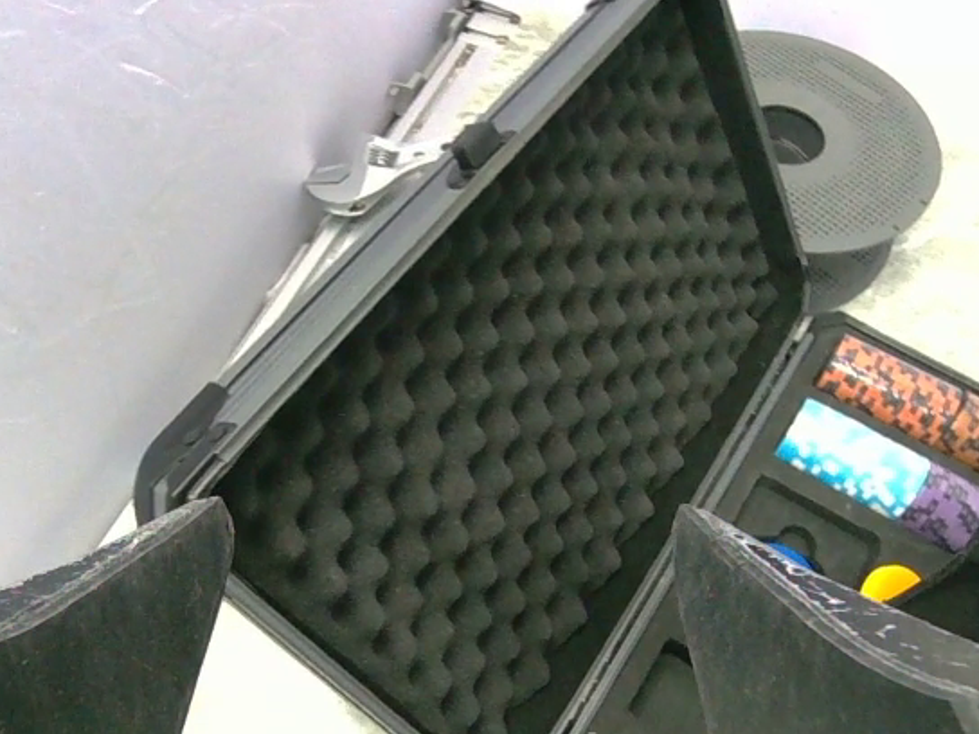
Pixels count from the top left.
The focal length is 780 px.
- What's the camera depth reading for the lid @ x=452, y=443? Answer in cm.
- It's about 30.9 centimeters away.
